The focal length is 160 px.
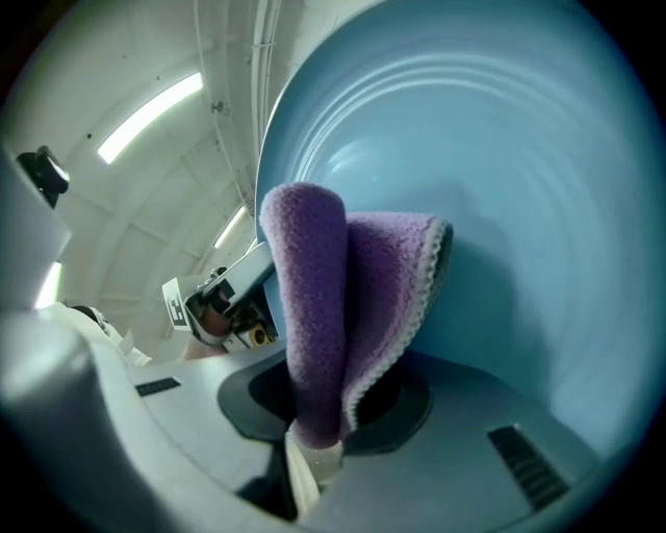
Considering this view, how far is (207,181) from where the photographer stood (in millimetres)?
2895

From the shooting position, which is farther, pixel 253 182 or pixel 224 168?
pixel 253 182

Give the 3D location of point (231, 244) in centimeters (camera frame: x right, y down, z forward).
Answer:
(-384.0, -68.6, 544.2)

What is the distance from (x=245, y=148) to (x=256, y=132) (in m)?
1.409

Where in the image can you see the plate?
[498,208]

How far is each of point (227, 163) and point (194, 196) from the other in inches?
46.14

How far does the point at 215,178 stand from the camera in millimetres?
3088

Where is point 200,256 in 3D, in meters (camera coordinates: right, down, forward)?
(-3.994, -0.161, 3.978)

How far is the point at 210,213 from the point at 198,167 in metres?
1.462

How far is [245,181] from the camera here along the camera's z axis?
3.970 meters

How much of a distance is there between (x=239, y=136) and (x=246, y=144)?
11.32 inches

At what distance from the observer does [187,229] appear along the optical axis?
9.926ft

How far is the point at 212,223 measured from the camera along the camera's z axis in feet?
12.667

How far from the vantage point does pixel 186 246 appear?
322.3 centimetres

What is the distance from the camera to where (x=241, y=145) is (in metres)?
2.941

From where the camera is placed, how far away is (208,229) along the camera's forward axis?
3826mm
